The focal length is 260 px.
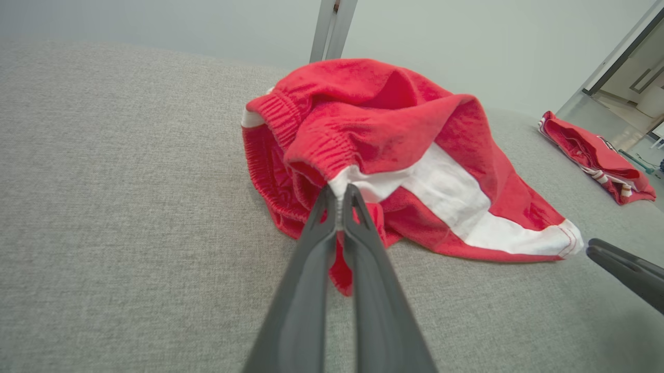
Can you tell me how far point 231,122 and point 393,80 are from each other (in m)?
0.15

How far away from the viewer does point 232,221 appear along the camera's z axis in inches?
6.46

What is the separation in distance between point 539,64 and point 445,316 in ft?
3.22

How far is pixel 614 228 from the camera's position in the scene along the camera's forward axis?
29.7 centimetres

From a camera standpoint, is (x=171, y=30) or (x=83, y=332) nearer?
(x=83, y=332)

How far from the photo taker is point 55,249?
12.6cm

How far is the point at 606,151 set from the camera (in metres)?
0.39

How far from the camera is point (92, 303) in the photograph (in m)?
0.12

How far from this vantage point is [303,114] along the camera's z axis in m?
0.13

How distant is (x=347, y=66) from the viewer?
15.4 centimetres

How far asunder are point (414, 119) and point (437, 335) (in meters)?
0.13

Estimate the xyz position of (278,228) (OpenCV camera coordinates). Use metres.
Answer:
(-0.035, 0.034, 0.168)

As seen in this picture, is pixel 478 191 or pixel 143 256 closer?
pixel 143 256

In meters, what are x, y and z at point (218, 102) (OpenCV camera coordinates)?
(-0.113, -0.074, 0.248)

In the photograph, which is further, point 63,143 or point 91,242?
point 63,143

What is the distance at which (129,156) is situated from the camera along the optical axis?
177 mm

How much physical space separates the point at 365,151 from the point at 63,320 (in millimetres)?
162

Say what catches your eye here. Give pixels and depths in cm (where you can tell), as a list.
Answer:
- crumpled red garment (394, 114)
- grey cushion (103, 207): 14.8 cm
